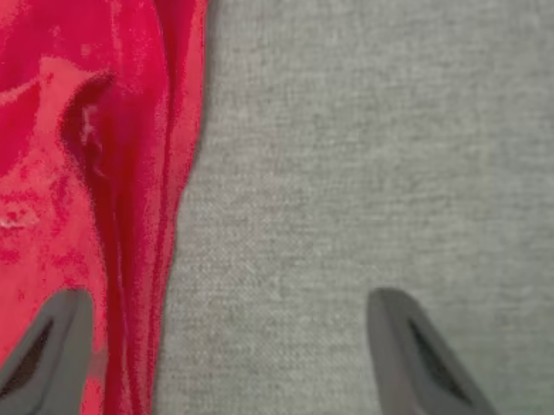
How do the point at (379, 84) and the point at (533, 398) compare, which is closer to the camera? the point at (533, 398)
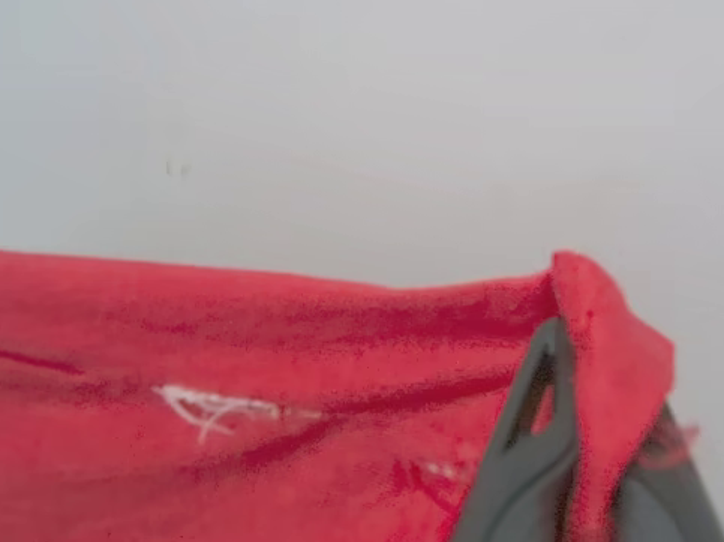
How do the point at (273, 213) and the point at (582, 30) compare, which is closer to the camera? the point at (582, 30)
